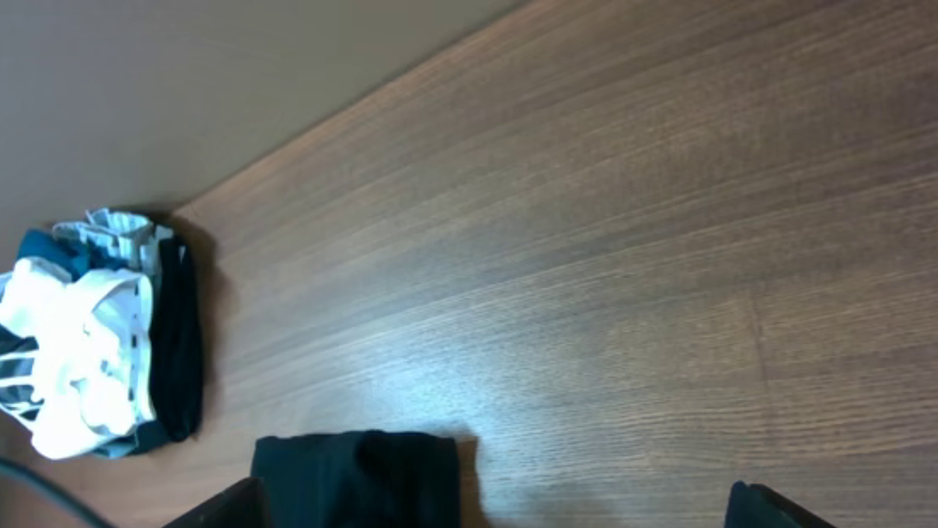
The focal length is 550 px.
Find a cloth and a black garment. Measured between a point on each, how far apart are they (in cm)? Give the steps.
Cloth: pixel (60, 346), depth ≈ 56.6 cm
Black garment: pixel (363, 486), depth ≈ 41.4 cm
Offset across the image ≈ 36.8 cm
Depth offset = 56.6 - 41.4 = 15.2 cm
Straight-line distance = √(offset across the image² + depth offset²) = √(36.8² + 15.2²) = 39.8 cm
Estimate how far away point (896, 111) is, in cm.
31.0
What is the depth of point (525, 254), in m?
0.421
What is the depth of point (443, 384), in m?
0.440
